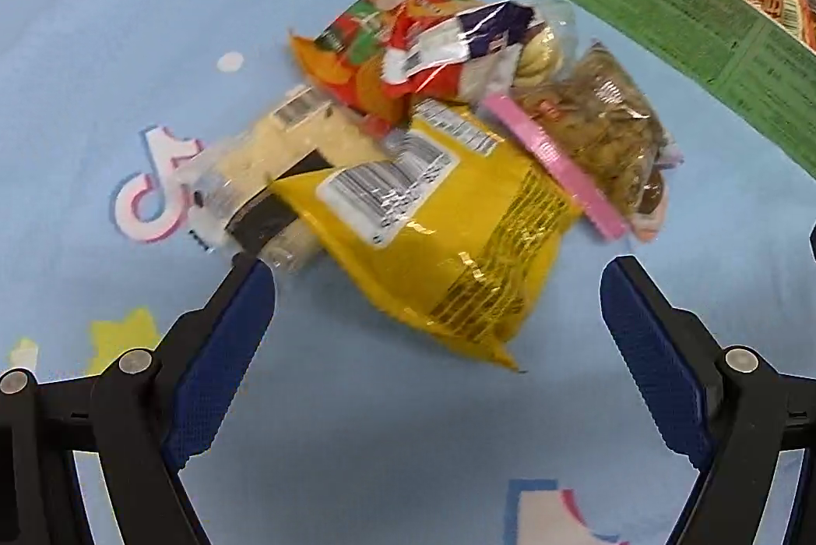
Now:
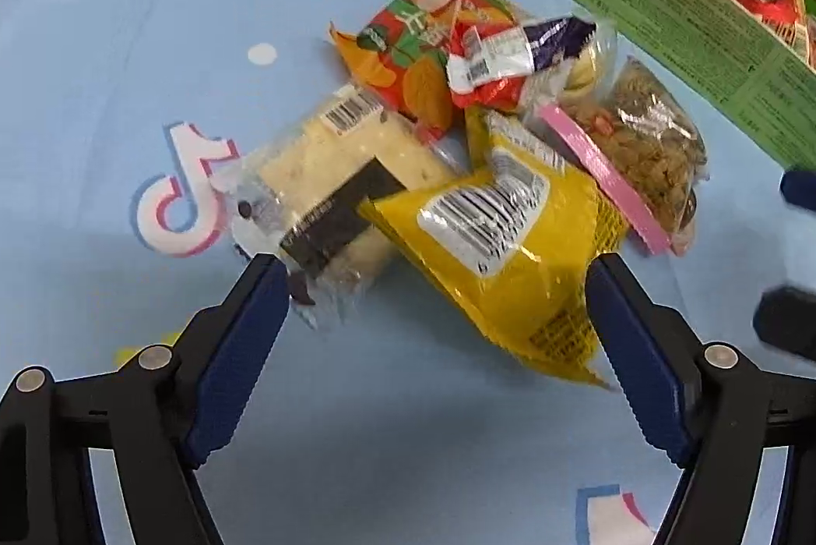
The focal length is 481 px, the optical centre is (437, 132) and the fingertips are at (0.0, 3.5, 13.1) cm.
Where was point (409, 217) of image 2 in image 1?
[310, 191]
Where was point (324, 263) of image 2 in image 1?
[262, 245]
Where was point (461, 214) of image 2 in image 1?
[354, 188]
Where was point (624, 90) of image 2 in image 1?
[578, 74]
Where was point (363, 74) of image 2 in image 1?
[321, 74]
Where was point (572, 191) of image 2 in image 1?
[491, 171]
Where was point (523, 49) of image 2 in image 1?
[456, 38]
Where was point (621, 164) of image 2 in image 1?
[570, 149]
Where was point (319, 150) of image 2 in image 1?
[266, 144]
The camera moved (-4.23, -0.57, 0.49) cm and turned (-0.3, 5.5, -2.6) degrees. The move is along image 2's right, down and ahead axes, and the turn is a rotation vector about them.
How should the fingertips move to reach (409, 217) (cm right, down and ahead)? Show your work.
Same point in image 1: (310, 191)
Lens distortion: small
With the camera's turn undone = (310, 191) rotated by (0.3, -5.5, 2.6) degrees = (257, 183)
Shift in x = 257 - 409 = -152 px
Pixels from centre = 257 - 437 = -180 px
Depth = (focal length * move right - pixels from centre * move ahead) / shift = (481 * (-4.23) - (-180) * 0.49) / (-152) = (-2034.63 - (-88.2)) / (-152) = -1946.43 / (-152) = 12.8 cm
Right of the camera = (x - centre x) * depth / focal length = (409 - 437) * 12.8 / 481 = -0.7 cm
Down from the camera = (y - centre y) * depth / focal length = (217 - 132) * 12.8 / 481 = 2.3 cm
Offset = (right, down, depth) - fingertips = (-0.7, 2.3, 12.8) - (0.0, 3.5, 13.1) = (-0.7, -1.2, -0.3) cm
If I closed now, would that point be between the fingertips? maybe
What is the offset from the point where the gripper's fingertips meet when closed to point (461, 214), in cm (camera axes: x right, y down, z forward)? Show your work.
Same point in image 1: (354, 188)
Lens distortion: small
With the camera's turn undone = (354, 188) rotated by (0.3, -5.5, 2.6) degrees = (303, 182)
Shift in x = 303 - 461 = -158 px
Pixels from centre = 303 - 437 = -134 px
Depth = (focal length * move right - pixels from centre * move ahead) / shift = (481 * (-4.23) - (-134) * 0.49) / (-158) = (-2034.63 - (-65.66)) / (-158) = -1968.97 / (-158) = 12.5 cm
Right of the camera = (x - centre x) * depth / focal length = (461 - 437) * 12.5 / 481 = 0.6 cm
Down from the camera = (y - centre y) * depth / focal length = (214 - 132) * 12.5 / 481 = 2.1 cm
Offset = (right, down, depth) - fingertips = (0.6, 2.1, 12.5) - (0.0, 3.5, 13.1) = (0.6, -1.4, -0.6) cm
If I closed now, would that point be between the fingertips? maybe
